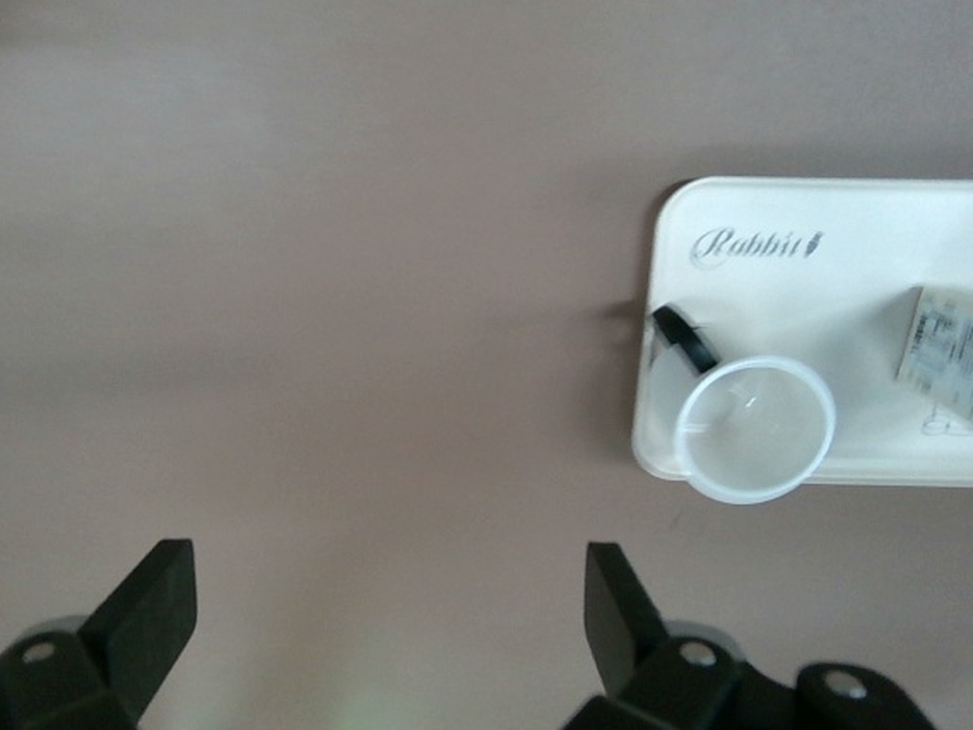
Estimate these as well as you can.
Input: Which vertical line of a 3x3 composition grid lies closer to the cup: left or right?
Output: Right
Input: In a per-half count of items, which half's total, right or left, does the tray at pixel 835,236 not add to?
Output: Left
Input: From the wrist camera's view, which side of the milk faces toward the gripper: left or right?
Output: Left
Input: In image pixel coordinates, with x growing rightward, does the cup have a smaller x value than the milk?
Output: Yes
